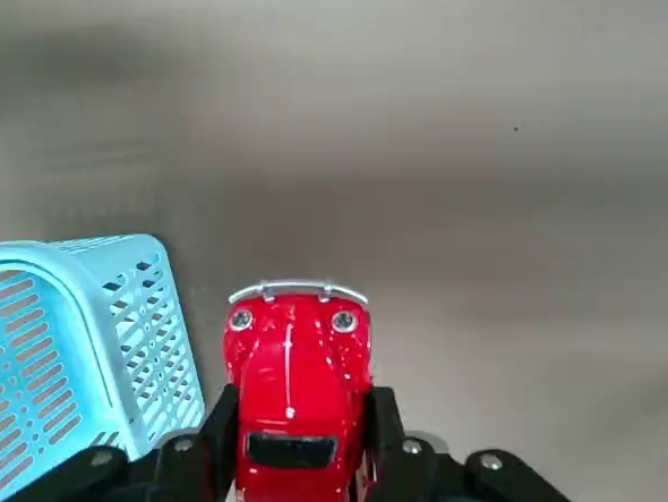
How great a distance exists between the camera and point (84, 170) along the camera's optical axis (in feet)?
1.614

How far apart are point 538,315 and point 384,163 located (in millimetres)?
232

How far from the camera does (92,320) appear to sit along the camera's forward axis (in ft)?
1.079

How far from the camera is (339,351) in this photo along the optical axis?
132 mm

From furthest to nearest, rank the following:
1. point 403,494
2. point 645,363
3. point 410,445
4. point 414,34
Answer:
point 645,363, point 414,34, point 410,445, point 403,494

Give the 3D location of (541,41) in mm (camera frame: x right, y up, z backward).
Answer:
(187, 189, -397)

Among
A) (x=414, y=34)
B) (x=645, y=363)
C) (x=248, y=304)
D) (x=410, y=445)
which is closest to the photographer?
(x=410, y=445)

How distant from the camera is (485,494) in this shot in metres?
0.093

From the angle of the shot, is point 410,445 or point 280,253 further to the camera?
point 280,253

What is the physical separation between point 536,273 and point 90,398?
0.565m

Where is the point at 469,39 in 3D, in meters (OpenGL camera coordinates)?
(0.124, 0.194, -0.405)

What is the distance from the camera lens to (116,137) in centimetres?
47.7

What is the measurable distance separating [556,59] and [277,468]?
1.392 ft

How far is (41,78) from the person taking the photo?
0.469 metres

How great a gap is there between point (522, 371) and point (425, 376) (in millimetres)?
109

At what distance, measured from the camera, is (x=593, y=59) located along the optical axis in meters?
0.396

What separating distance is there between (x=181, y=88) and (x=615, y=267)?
0.479m

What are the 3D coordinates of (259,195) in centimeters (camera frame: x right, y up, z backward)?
(-7.9, 5.9, -47.4)

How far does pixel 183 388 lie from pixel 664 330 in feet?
1.745

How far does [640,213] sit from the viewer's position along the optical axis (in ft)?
1.397

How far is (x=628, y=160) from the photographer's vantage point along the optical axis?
16.31 inches

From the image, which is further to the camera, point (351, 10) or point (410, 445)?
point (351, 10)

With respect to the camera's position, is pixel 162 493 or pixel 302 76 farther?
pixel 302 76
